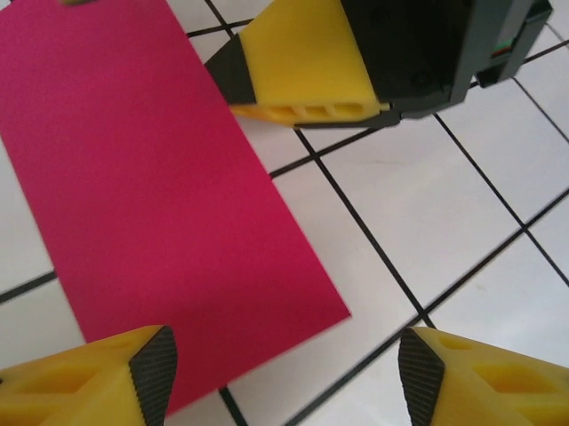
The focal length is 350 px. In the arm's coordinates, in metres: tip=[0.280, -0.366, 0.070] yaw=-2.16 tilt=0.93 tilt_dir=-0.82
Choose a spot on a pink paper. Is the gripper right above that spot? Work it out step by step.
Pink paper: pixel (169, 228)
Going straight down, the gripper lands at: (267, 348)
Gap right in the picture ~ -0.036 m
Gap up in the picture ~ 0.042 m
Picture right, in the arm's axes = (cos(yaw), sin(yaw)) = (cos(-2.16), sin(-2.16)) = (-0.556, -0.831)
Picture up, in the arm's axes = (-sin(yaw), cos(yaw)) = (0.831, -0.556)
Move = gap right * picture right + gap up * picture up = -0.036 * (-0.556, -0.831) + 0.042 * (0.831, -0.556) = (0.055, 0.007) m
Goal = tip + move = (0.280, -0.366) + (0.055, 0.007) = (0.335, -0.359) m
Length of the move = sqrt(0.055**2 + 0.007**2) = 0.055 m
Lined up (within 0.02 m)? 0.055 >= 0.02, so no
